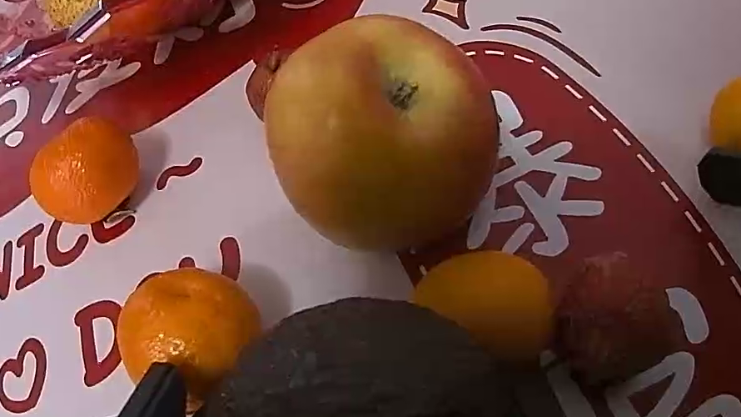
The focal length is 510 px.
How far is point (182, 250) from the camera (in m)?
0.18
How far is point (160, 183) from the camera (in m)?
0.20
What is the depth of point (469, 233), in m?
0.15
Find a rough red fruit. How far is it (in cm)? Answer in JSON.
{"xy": [612, 319], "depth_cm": 10.3}
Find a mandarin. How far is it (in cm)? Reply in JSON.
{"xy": [187, 328], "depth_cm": 12.6}
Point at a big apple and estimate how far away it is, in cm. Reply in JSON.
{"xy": [383, 140], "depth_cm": 11.8}
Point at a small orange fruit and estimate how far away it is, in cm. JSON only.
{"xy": [483, 303], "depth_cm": 11.6}
